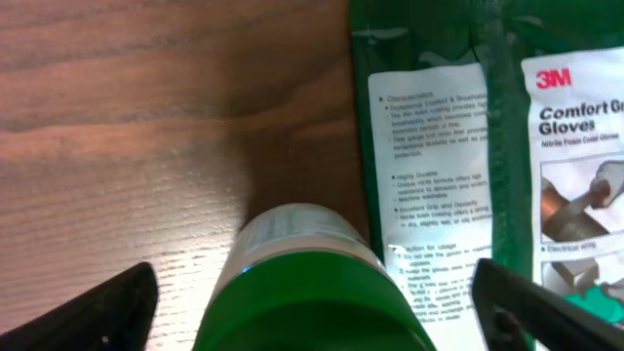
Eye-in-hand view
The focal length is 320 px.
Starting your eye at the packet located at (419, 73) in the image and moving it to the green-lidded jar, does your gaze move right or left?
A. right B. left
B
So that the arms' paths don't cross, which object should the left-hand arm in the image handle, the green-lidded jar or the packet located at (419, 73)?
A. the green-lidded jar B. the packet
A
